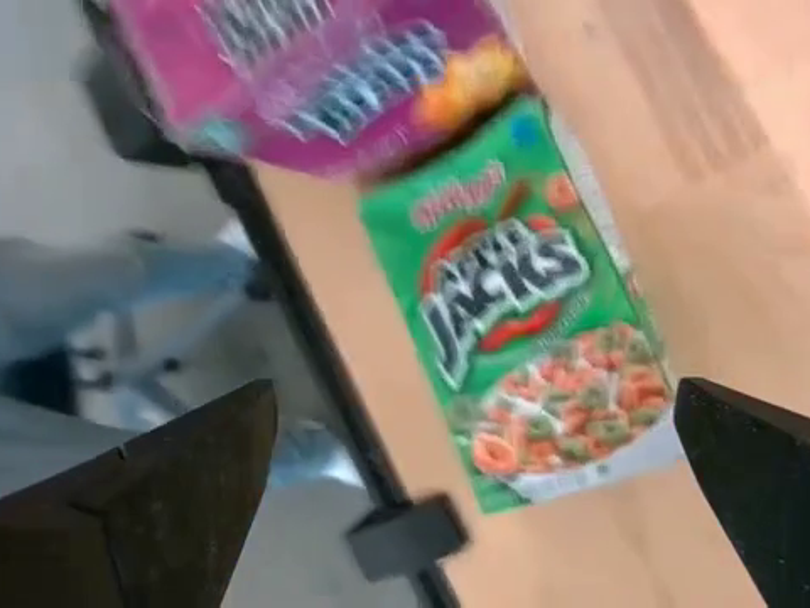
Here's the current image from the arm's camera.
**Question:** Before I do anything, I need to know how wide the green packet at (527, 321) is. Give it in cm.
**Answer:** 6.9cm

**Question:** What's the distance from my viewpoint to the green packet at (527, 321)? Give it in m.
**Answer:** 0.168m

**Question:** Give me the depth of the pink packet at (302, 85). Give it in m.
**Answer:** 0.120m

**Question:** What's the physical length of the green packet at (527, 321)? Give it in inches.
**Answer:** 4.5in

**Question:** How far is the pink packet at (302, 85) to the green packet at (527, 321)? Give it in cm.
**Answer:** 9.3cm

